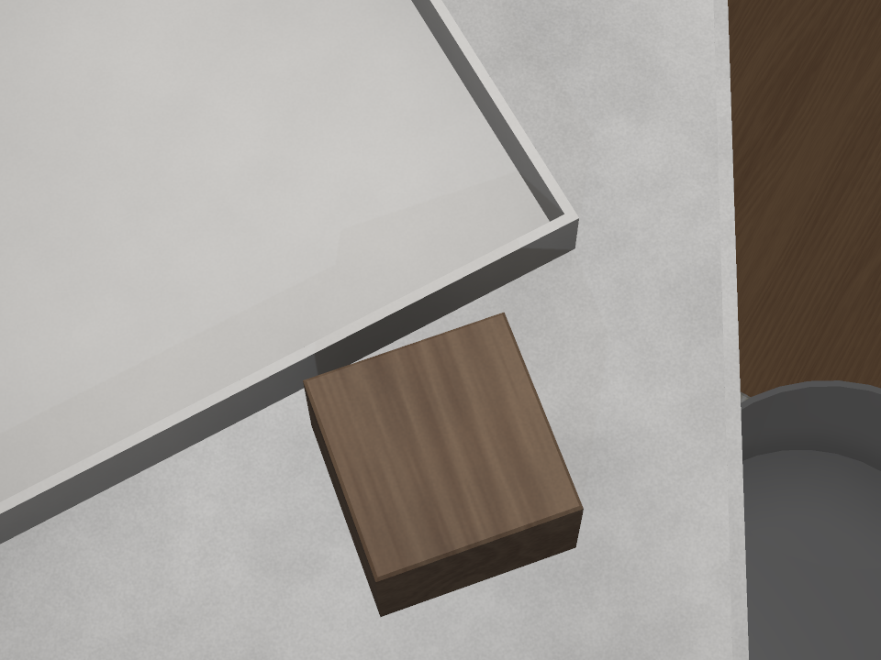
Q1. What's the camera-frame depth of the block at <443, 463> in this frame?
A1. The z-distance from the camera to the block at <443, 463> is 51.2 cm.

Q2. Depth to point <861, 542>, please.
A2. The range from the camera to point <861, 542> is 110.1 cm.

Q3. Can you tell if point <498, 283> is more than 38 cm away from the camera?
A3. yes

